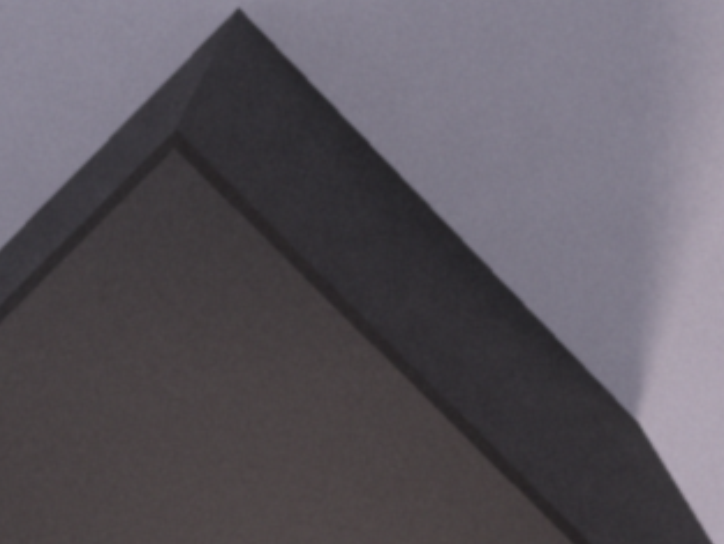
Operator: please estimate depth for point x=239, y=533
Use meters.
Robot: 0.102
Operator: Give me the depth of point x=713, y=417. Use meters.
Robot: 0.205
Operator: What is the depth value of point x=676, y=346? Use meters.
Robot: 0.202
